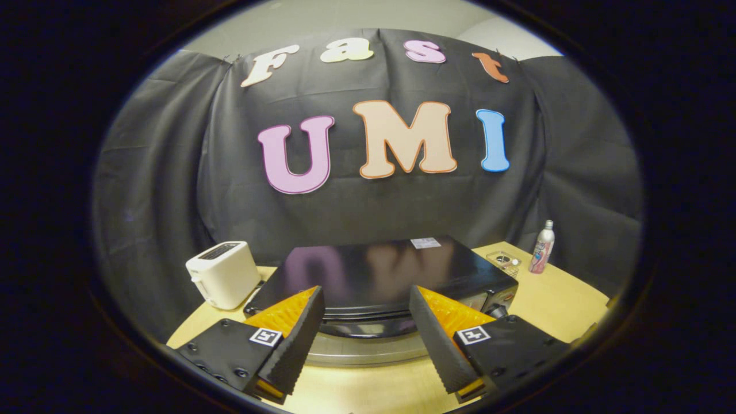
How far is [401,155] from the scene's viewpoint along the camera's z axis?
0.59 m

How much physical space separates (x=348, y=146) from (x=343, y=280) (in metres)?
0.50

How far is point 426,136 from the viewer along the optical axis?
0.58 m

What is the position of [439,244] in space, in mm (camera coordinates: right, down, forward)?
(123, 62, 325)

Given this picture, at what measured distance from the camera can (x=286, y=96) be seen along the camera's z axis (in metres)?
0.52

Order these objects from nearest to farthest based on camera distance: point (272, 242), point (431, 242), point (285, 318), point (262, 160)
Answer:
point (285, 318)
point (431, 242)
point (262, 160)
point (272, 242)

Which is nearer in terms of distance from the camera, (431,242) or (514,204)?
(431,242)

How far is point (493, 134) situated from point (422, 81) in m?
0.37

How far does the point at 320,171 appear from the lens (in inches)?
23.31

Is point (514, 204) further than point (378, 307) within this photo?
Yes

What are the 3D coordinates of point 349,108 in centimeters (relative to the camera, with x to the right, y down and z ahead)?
(-7.7, -41.7, 54.7)

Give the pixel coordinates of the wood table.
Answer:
(552,304)

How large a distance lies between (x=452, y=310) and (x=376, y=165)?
560mm

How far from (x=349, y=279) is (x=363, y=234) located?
42.0cm

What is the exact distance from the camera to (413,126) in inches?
22.36

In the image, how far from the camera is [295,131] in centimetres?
55.8

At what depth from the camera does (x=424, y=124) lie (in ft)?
1.86

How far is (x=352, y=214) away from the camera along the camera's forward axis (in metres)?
0.63
